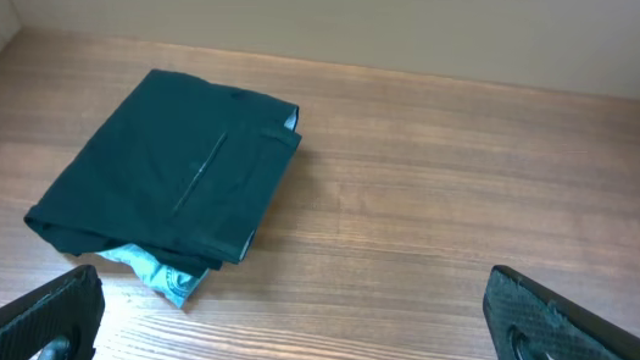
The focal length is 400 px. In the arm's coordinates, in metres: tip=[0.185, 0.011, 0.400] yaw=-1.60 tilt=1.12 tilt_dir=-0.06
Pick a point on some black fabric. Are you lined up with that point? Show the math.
Black fabric: pixel (165, 187)
Spot straight below the gripper: below the image
Error right in the image: about -0.136 m
Error up in the image: about 0.224 m
Image right, in the arm's axes = (cos(yaw), sin(yaw)) = (cos(-1.60), sin(-1.60)) = (-0.029, -1.000)
Image up, in the arm's axes = (-sin(yaw), cos(yaw)) = (1.000, -0.029)
Move = error right * image right + error up * image up = -0.136 * (-0.029, -1.000) + 0.224 * (1.000, -0.029) = (0.228, 0.130) m
Goal = tip + move = (0.185, 0.011) + (0.228, 0.130) = (0.413, 0.141) m
Length of the move = sqrt(0.228^2 + 0.130^2) = 0.262 m
Lined up (within 0.02 m)? 0.262 >= 0.02, so no
